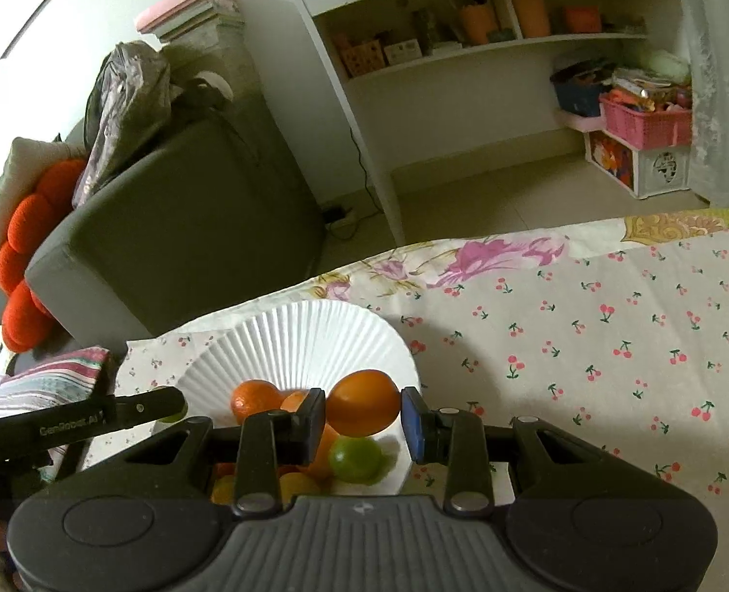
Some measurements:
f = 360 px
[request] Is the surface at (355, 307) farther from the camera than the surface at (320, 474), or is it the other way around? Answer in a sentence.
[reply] Comparing the surface at (355, 307) with the surface at (320, 474), the object at greater depth is the surface at (355, 307).
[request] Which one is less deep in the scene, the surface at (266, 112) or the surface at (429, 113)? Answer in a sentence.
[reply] Between the surface at (266, 112) and the surface at (429, 113), the lens is nearest to the surface at (266, 112).
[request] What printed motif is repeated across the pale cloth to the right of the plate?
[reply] The cloth is printed with small red and pink cherries with green stems and leaves.
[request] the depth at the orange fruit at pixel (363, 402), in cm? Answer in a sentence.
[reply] The estimated depth of the orange fruit at pixel (363, 402) from the camera is 12.8 centimeters.
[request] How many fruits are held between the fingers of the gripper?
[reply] One fruit.
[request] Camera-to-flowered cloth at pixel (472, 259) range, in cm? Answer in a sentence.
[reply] The picture puts the flowered cloth at pixel (472, 259) at a depth of 32.3 centimeters.
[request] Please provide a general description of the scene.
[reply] A black gripper holds an orange, round fruit above a white plate containing more orange and green fruit. The plate rests on a table covered with patterned cloth. Behind the table are a dark grey sofa, a shelf holding assorted items, and baskets and containers near the wall.
